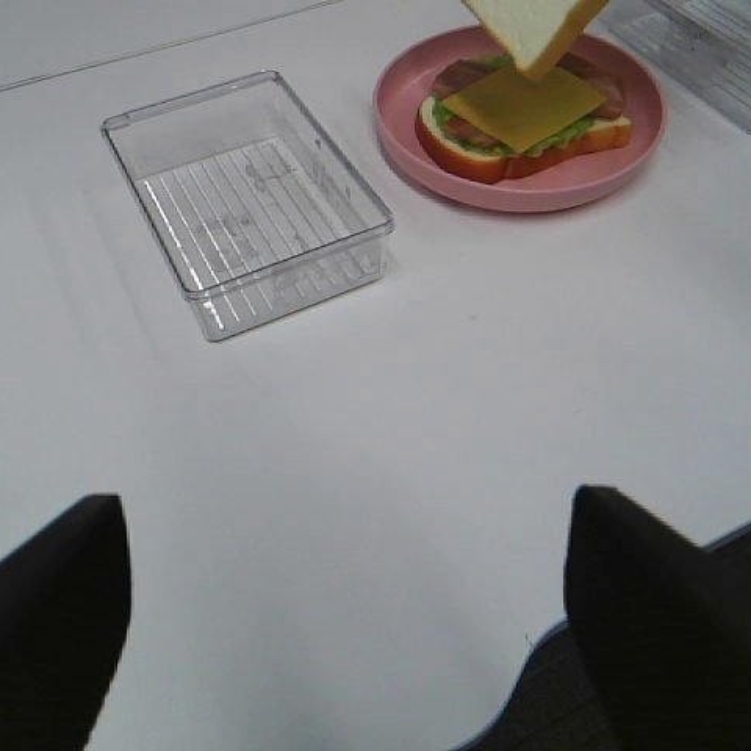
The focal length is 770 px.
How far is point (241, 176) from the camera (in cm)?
56.7
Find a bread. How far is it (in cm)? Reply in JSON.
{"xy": [609, 133], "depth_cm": 55.2}
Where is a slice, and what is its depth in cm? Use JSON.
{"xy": [537, 30], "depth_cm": 46.7}
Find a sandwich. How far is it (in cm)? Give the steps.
Location: (506, 116)
Opposite edges: (431, 91), (623, 91)
Span in the image = 623 - 431 = 192 px
Real span ≈ 14.0 cm
Distance from the camera = focal length * real span / span in the image = 770 * 14.0 / 192 = 56.1 cm
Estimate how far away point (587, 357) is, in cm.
44.9
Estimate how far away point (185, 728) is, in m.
0.329
